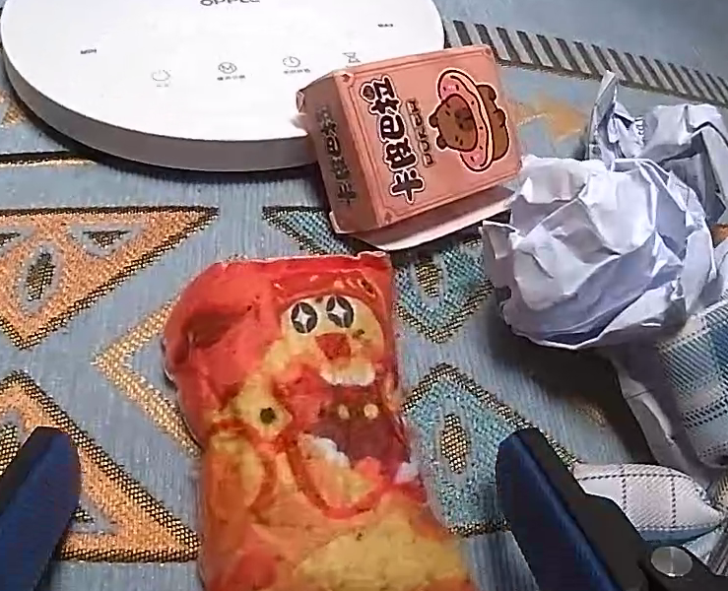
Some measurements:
Prompt: Estimate the camera's range to pixel (15, 545). Report lengths in centimetres. Roughly is fine.
Response: 8 centimeters

Prompt: From where the camera is, is pixel (651, 69) the more distant one compared to pixel (195, 316)? Reply YES or NO.
Response: YES

Prompt: I want to know how far pixel (453, 294) is from the camera. Report lengths in centimetres. Roughly is fine.
Response: 16 centimeters

Prompt: How far into the scene is pixel (322, 407), counting from the camera (centimetres)? Roughly is fine.
Response: 11 centimeters

Prompt: Can you tell how far pixel (333, 534) is from the camera (centimetres)? Roughly is fine.
Response: 10 centimeters

Prompt: From the camera, how far is pixel (472, 521) (centimetres)? Roughly is fine.
Response: 13 centimeters

